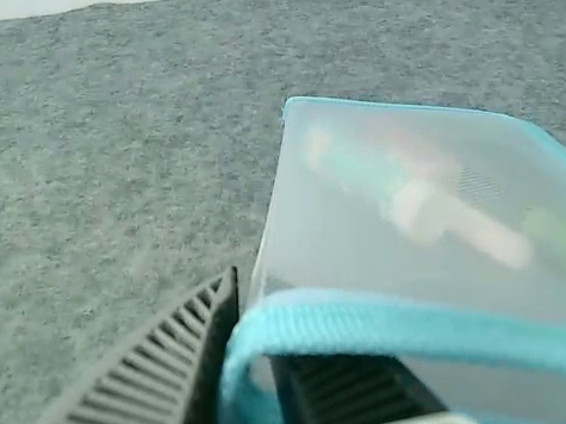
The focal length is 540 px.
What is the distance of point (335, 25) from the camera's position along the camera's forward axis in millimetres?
353

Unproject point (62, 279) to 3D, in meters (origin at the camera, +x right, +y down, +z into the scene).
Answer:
(-0.095, 0.029, 0.235)

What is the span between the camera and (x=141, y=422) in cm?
8.0

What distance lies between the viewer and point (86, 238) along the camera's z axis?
0.25m

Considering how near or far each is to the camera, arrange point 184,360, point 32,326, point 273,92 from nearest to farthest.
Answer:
point 184,360
point 32,326
point 273,92

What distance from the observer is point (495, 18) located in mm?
339

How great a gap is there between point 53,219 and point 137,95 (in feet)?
0.31

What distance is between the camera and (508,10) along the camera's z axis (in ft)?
1.13

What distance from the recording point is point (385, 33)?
0.34m

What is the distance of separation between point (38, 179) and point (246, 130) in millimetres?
108

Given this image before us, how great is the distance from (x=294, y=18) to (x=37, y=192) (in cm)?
19.9

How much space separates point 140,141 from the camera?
28.9cm

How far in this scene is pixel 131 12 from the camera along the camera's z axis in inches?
14.74

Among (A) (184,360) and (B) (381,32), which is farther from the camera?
(B) (381,32)

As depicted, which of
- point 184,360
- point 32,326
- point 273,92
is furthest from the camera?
point 273,92

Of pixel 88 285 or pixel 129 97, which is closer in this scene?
pixel 88 285

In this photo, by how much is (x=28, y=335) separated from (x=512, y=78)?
10.93 inches

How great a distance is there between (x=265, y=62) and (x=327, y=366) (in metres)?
0.26

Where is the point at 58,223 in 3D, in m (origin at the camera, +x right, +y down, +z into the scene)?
(-0.105, 0.005, 0.256)

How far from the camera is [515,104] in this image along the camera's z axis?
11.44 inches

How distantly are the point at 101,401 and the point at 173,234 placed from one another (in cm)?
16.5

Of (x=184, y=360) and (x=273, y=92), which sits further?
(x=273, y=92)

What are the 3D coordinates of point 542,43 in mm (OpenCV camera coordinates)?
(157, -102, 319)
